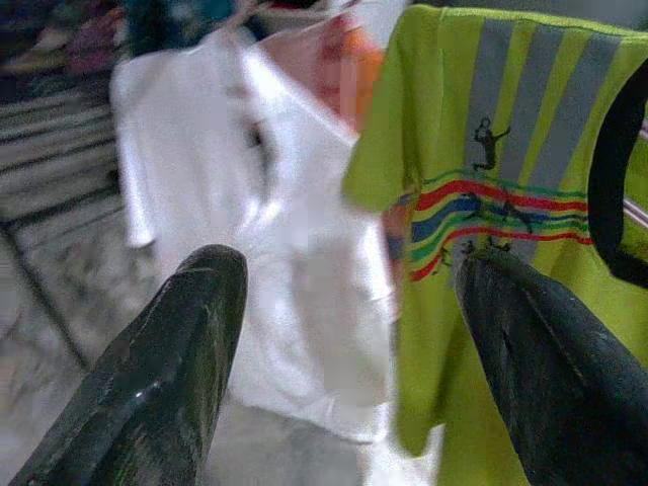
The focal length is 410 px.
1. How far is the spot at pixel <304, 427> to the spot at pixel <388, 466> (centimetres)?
19.2
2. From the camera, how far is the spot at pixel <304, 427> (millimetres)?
889
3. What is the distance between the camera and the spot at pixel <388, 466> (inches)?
33.6
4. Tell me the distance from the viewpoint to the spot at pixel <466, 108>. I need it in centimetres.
32.0
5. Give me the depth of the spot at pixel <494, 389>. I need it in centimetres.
8.3
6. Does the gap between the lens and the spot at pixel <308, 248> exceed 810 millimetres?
no
